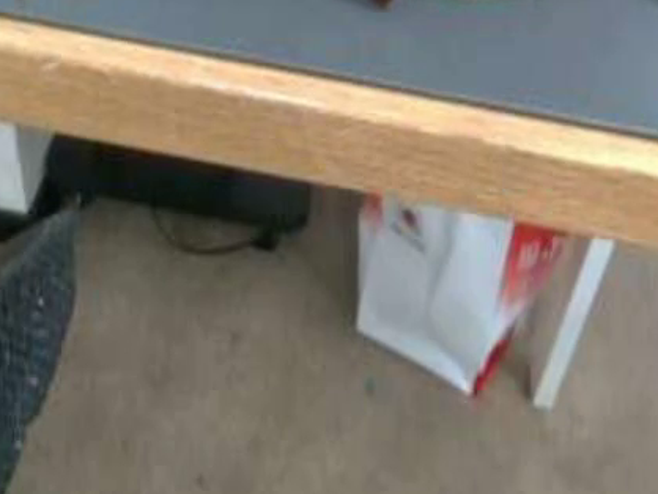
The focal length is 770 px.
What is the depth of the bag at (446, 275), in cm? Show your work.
Physical span ~ 24.8 cm
Edge pixels: (359, 225), (518, 317)
Span in pixels = sqrt((518 - 359)**2 + (317 - 225)**2) = 184 px
Depth = focal length * physical span / span in pixels = 770 * 24.8 / 184 = 103.8 cm
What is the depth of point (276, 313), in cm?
116.5
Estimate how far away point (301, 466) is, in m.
1.035
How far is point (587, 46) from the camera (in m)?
0.258
